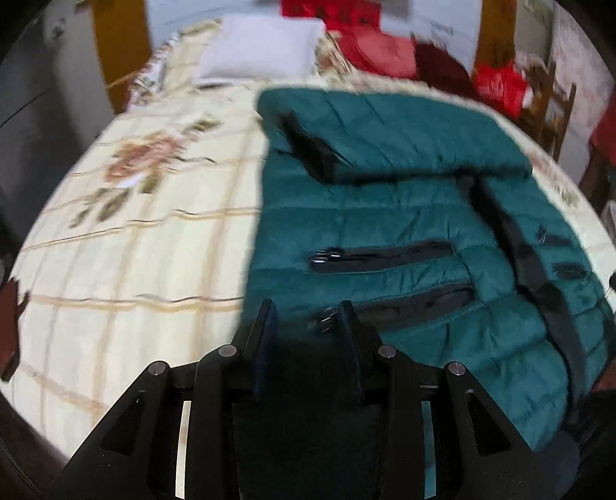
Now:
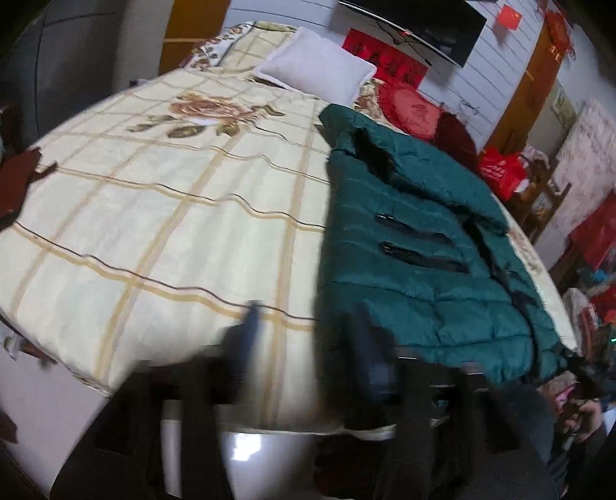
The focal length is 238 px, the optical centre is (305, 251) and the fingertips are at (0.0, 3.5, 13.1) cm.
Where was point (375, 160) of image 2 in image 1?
[310, 155]
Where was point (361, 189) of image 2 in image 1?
[287, 218]
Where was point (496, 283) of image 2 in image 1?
[524, 300]
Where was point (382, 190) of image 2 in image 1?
[324, 202]
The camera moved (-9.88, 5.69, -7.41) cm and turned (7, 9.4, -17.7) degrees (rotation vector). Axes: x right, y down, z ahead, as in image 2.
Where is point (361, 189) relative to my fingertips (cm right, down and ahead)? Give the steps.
Same point in image 1: (287, 218)
Lens distortion: small
With the camera's turn undone = (287, 218) rotated by (-7, -9.4, 17.7) degrees = (255, 236)
Parallax in x = 255 − 361 = -106 px
Pixels from centre = 255 − 305 = -50 px
Depth = (focal length × move right − pixels from centre × move ahead) / parallax = (238 × (-9.88) − (-50) × (-7.41)) / (-106) = (-2351.44 − 370.5) / (-106) = -2721.94 / (-106) = 25.7 cm
Right of the camera ≈ 6.4 cm
Down from the camera ≈ -7.0 cm
Offset = (right, down, depth) − fingertips = (6.4, -7.0, 25.7) − (0.0, 3.5, 13.1) = (6.4, -10.5, 12.6) cm
Between the fingers? no
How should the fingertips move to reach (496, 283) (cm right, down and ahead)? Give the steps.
Same point in image 1: (524, 300)
Lens distortion: too large to triangulate
Depth by eye ≈ 20.1 cm
Right of the camera ≈ 21.6 cm
Down from the camera ≈ 3.6 cm
Offset = (right, down, depth) − fingertips = (21.6, 3.6, 20.1) − (0.0, 3.5, 13.1) = (21.6, 0.1, 7.0) cm
Between the fingers? no
